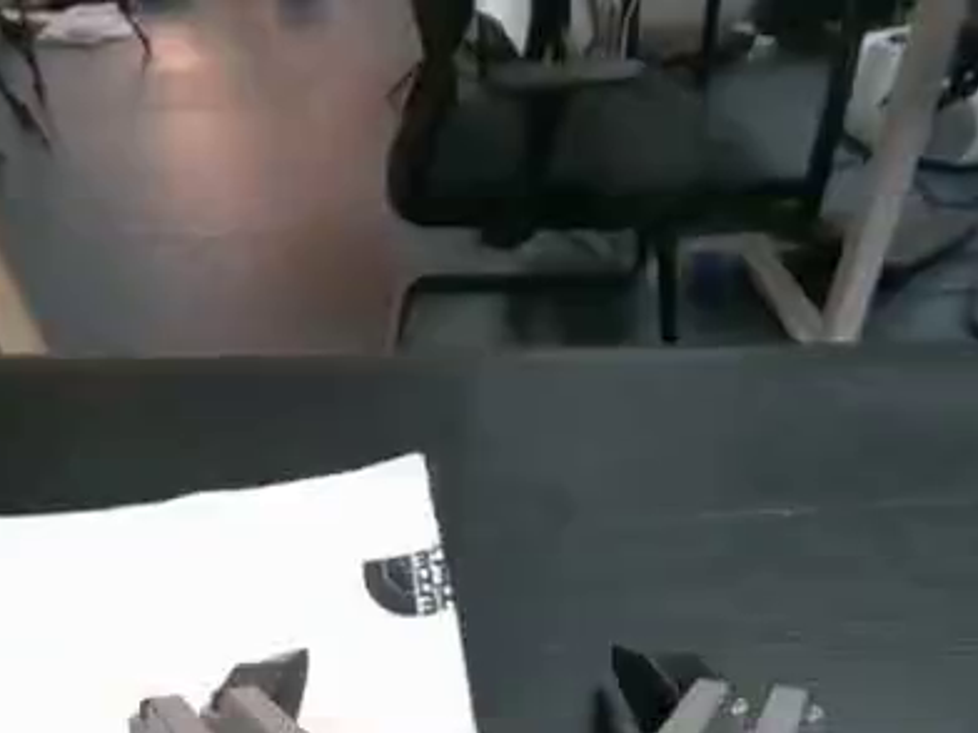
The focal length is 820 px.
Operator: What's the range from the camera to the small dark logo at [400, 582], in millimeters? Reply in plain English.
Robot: The small dark logo at [400, 582] appears at a camera distance of 260 mm.
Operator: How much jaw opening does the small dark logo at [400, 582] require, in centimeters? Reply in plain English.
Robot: For the small dark logo at [400, 582], the width is 2.5 cm.
